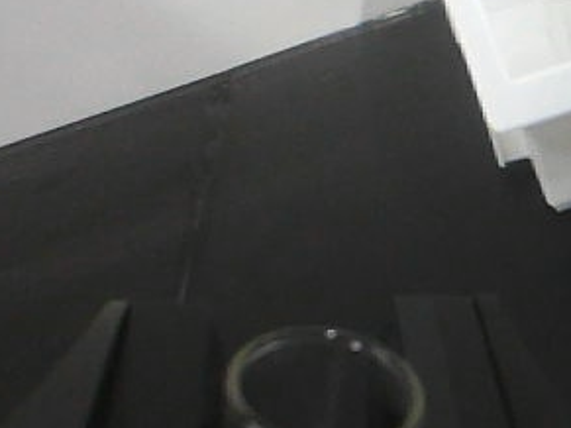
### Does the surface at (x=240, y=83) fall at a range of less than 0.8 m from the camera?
Yep.

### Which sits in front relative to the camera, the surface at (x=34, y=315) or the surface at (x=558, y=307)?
The surface at (x=558, y=307).

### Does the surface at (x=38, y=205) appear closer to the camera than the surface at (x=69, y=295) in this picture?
Nope.

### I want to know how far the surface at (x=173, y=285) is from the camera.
Approx. 0.430 m.

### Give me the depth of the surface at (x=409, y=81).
Approx. 0.509 m.

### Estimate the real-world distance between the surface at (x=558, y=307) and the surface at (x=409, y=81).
Approx. 0.211 m.

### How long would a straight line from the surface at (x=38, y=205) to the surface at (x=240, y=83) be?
Approx. 0.142 m.

